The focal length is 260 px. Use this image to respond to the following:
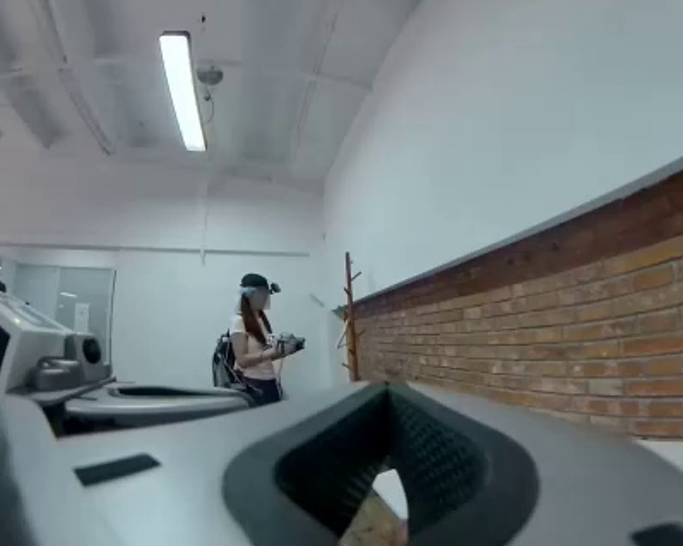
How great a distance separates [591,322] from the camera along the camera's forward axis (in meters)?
0.540

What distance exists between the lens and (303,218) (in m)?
3.346

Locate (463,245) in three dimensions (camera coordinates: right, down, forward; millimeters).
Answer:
(471, -104, 923)

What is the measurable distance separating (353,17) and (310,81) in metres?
0.674

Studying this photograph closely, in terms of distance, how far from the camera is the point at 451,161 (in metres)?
0.966

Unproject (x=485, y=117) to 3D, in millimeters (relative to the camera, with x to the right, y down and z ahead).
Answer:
(515, -578, 753)

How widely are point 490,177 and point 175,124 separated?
10.365 ft

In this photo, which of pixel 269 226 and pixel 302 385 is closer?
pixel 302 385

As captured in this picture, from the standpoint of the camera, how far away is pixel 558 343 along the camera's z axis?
0.648 metres

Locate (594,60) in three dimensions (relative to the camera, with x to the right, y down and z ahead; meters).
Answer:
(0.635, -0.555, 0.335)

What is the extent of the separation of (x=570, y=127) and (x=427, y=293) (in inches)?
42.84

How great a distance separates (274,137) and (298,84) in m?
0.803

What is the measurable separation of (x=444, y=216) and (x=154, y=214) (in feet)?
10.861

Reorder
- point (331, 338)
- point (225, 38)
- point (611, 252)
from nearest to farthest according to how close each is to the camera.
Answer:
1. point (611, 252)
2. point (225, 38)
3. point (331, 338)

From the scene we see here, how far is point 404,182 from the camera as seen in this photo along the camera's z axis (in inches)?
53.12

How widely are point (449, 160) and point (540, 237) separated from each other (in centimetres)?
50.3

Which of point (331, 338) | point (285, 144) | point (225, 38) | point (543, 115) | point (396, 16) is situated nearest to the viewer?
point (543, 115)

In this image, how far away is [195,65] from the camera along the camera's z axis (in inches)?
64.55

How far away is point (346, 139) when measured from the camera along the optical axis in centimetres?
248.4

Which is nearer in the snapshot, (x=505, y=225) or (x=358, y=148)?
(x=505, y=225)

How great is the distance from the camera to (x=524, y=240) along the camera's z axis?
779mm

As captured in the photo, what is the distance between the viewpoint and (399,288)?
171.8cm
